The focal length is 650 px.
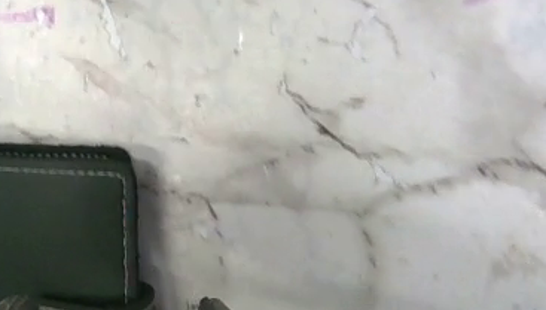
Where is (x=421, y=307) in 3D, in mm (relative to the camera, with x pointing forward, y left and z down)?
(173, -37, 40)

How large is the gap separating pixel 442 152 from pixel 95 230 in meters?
0.092

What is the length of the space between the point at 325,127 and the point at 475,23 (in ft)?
0.129

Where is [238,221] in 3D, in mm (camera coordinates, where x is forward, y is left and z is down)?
(181, 10, 18)

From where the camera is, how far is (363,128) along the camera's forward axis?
166 millimetres

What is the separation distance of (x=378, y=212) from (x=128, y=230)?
0.219ft

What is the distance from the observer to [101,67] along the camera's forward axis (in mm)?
180

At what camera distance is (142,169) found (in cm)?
18.4

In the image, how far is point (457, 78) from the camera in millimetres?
159

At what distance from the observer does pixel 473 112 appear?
16.0 cm

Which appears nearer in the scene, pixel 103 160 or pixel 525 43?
pixel 525 43

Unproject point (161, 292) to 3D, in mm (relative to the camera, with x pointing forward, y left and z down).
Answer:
(193, 34, 42)

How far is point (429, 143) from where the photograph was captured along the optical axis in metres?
0.164

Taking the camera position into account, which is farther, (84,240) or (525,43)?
(84,240)

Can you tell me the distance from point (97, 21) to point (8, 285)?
0.085 m

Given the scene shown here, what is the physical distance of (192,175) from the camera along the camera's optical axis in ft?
0.593

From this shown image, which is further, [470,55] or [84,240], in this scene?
[84,240]

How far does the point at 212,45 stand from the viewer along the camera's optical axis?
0.171m

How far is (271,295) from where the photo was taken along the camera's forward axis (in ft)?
0.602

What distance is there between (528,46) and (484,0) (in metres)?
0.014

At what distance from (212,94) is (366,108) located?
0.129ft
